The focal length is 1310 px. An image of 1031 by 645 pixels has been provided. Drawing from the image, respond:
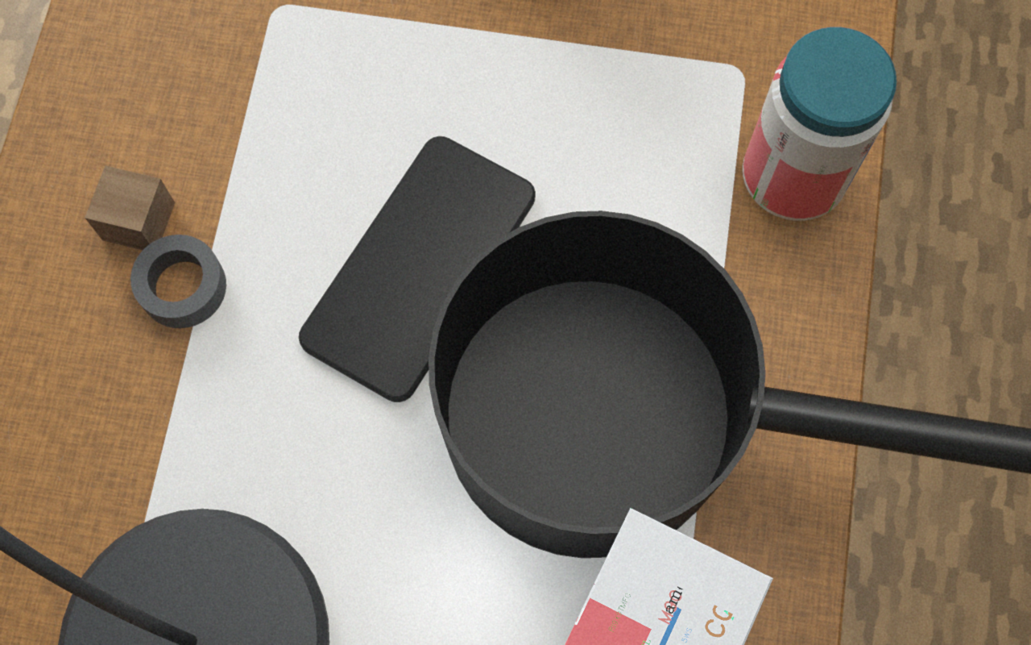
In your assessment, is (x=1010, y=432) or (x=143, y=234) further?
(x=143, y=234)

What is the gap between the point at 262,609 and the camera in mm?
699

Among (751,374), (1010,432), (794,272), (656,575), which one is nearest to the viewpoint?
(656,575)

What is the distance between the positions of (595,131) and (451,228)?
4.39 inches

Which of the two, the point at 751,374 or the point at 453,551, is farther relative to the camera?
the point at 453,551

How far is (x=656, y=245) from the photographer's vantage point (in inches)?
27.77

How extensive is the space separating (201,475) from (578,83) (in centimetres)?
33.0

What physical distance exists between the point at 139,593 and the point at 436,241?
0.847 ft

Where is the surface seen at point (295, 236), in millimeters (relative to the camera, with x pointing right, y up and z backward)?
(-132, 51, -788)

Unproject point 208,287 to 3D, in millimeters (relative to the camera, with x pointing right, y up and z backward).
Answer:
(-177, 20, -757)

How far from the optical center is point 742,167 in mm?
803

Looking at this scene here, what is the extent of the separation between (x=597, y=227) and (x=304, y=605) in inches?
10.03

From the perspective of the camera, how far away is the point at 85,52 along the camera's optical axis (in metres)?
0.830

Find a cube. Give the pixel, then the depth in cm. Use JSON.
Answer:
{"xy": [130, 208], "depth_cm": 75.8}

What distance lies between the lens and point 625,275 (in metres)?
0.756

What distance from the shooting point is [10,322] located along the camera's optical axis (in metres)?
0.772

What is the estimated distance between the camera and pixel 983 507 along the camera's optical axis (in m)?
1.544

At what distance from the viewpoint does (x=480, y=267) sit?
0.688 m
